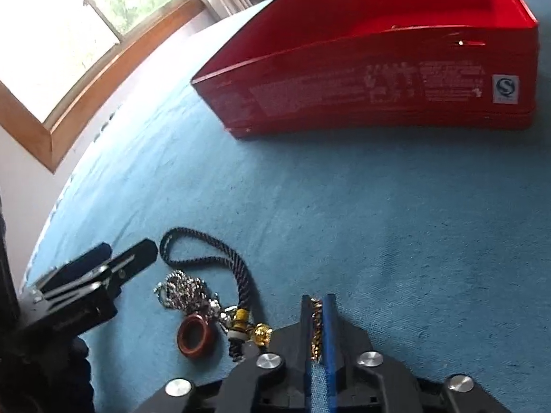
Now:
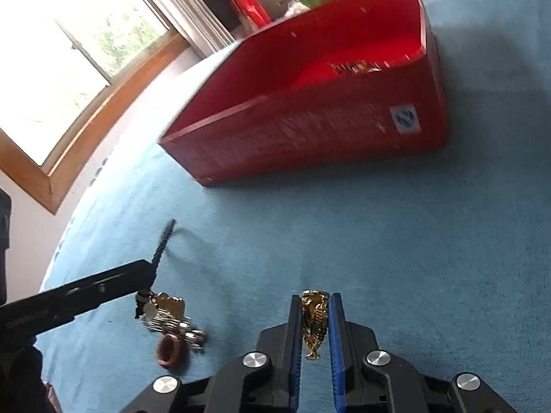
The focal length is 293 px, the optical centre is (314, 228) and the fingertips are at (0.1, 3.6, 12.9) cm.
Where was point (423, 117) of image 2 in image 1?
[523, 91]
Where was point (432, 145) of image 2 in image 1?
[522, 123]
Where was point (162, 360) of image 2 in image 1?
[184, 347]
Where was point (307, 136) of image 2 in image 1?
[389, 89]
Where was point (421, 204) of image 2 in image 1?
[516, 184]
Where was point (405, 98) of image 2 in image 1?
[511, 66]
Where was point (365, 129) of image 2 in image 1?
[460, 92]
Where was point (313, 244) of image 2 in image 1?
[395, 213]
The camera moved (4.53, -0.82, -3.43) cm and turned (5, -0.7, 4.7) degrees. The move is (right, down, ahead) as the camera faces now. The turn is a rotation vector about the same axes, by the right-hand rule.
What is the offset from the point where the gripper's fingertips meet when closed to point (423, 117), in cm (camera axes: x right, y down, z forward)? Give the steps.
Same point in image 1: (523, 91)
Lens distortion: too large to triangulate
Estimated depth ≈ 15.9 cm
Right of the camera ≈ 6.6 cm
Down from the camera ≈ -6.7 cm
Offset = (right, down, depth) - fingertips = (6.6, -6.7, 15.9) - (0.1, 3.6, 12.9) = (6.5, -10.3, 3.0) cm
If I closed now, would that point be between the fingertips? no
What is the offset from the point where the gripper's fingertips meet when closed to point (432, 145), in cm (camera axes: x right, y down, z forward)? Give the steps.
Same point in image 1: (522, 123)
Lens distortion: too large to triangulate
Estimated depth ≈ 17.5 cm
Right of the camera ≈ 7.7 cm
Down from the camera ≈ -5.5 cm
Offset = (right, down, depth) - fingertips = (7.7, -5.5, 17.5) - (0.1, 3.6, 12.9) = (7.6, -9.1, 4.6) cm
If I closed now, would that point be between the fingertips? no
